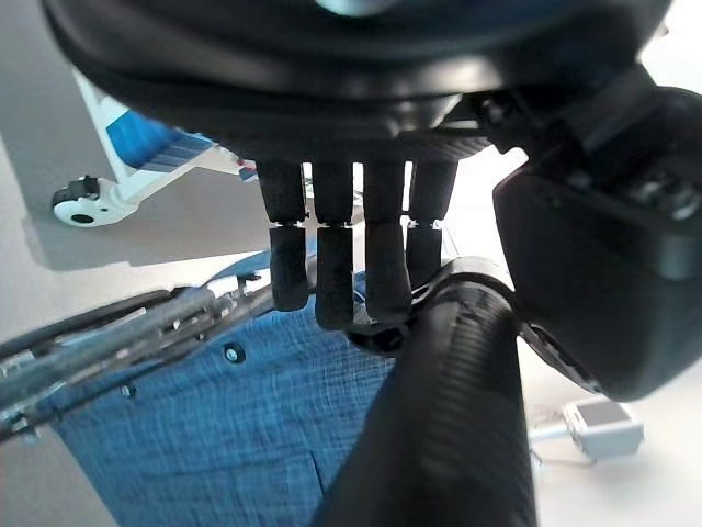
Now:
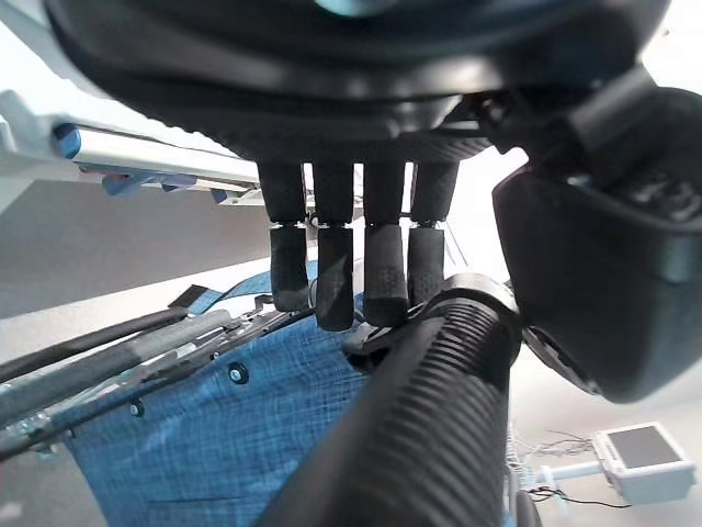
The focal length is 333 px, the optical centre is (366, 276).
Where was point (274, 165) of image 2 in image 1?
on the gripper
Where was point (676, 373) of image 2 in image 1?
on the gripper
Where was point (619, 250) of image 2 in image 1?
on the gripper
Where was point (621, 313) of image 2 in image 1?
on the gripper
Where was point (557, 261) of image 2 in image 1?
on the gripper
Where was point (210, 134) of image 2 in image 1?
on the gripper
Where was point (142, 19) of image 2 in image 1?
on the gripper
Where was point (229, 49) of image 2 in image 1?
on the gripper
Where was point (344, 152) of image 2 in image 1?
on the gripper
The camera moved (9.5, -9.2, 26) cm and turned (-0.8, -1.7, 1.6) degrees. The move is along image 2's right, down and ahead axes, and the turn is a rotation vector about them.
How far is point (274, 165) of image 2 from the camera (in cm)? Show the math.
Same point in image 1: it moves with the camera, so can't triangulate
Depth: about 12.0 cm
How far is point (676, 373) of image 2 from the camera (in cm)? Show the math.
Same point in image 1: it moves with the camera, so can't triangulate
Depth: about 5.8 cm
